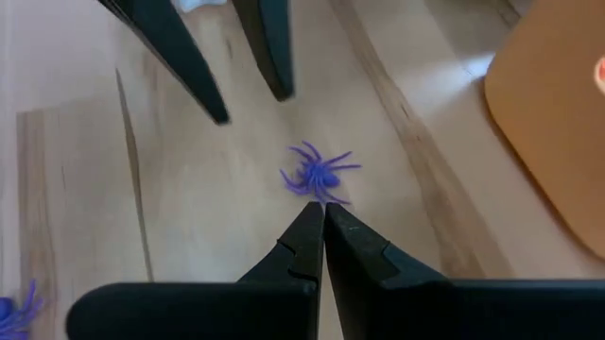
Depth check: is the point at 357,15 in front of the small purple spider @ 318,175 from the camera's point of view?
No.
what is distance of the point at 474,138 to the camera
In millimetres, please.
Roughly 153 mm.
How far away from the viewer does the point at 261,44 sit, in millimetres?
Roughly 93 mm.
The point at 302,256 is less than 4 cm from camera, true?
No.
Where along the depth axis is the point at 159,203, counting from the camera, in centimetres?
Roughly 12.7 cm.
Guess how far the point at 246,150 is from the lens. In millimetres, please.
Roughly 139 mm.
